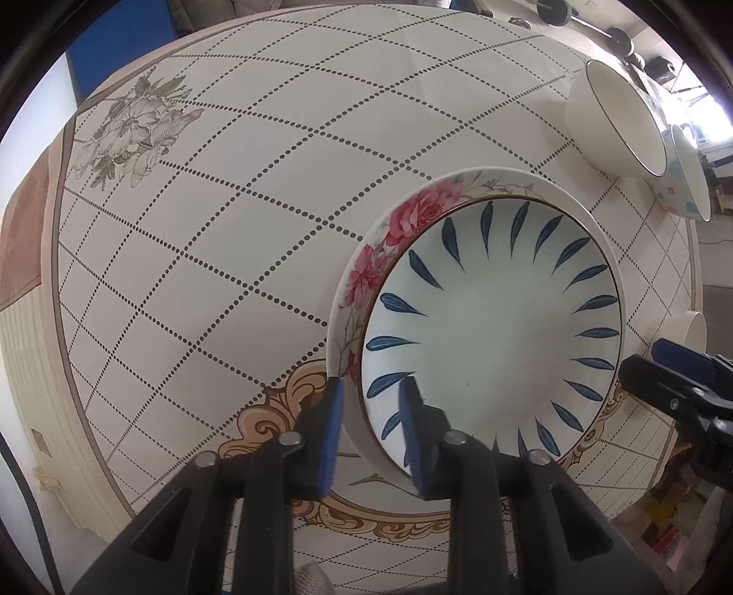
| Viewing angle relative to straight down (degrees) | 4° |
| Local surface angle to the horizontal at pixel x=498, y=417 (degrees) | 5° |
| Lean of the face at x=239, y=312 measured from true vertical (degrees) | 90° |
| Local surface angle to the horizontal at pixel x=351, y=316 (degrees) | 12° |
